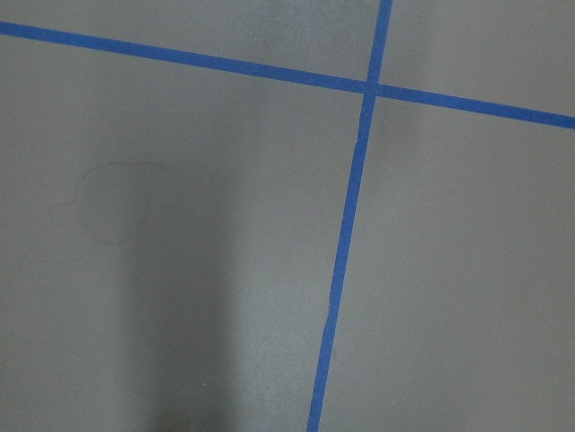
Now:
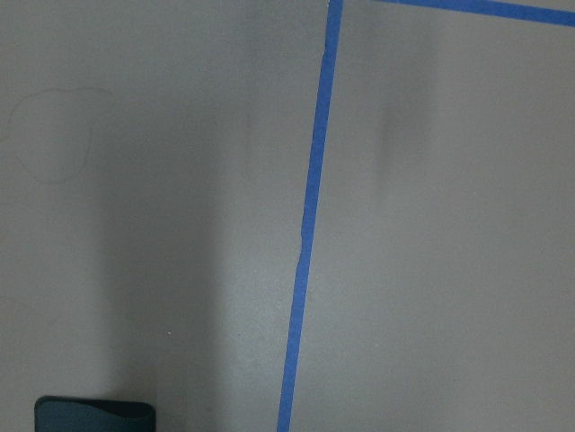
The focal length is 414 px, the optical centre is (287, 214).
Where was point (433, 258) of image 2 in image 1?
[447, 325]
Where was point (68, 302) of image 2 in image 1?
[114, 352]
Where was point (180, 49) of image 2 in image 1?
[231, 133]
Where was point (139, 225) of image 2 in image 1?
[184, 284]
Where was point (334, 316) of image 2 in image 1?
[356, 375]
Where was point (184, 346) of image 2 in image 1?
[217, 398]
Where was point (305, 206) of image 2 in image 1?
[334, 274]
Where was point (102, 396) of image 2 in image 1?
out of view
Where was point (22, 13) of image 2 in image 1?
[96, 97]
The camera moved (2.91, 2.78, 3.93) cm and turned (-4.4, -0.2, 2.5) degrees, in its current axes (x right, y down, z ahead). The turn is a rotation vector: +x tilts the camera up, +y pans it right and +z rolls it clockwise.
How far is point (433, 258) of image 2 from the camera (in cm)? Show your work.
Same point in image 1: (447, 325)
Lens distortion: small
Without the rotation = (447, 325) rotated by (4.4, 0.2, -2.5) degrees = (450, 285)
Disparity in y = 285 - 258 = 27 px
Pixels from centre = 285 - 214 = 71 px
Depth = (focal length * move down - pixels from centre * move ahead) / disparity = (414 * 2.78 - 71 * 3.93) / 27 = (1150.92 - 279.03) / 27 = 871.89 / 27 = 32.3 cm
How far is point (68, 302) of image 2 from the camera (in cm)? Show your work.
Same point in image 1: (114, 352)
Lens distortion: small
Without the rotation = (114, 352) rotated by (4.4, 0.2, -2.5) degrees = (125, 324)
Disparity in x = 125 - 68 = 57 px
Pixels from centre = 125 - 287 = -162 px
Depth = (focal length * move right - pixels from centre * move ahead) / disparity = (414 * 2.91 - (-162) * 3.93) / 57 = (1204.74 - (-636.66)) / 57 = 1841.4 / 57 = 32.3 cm
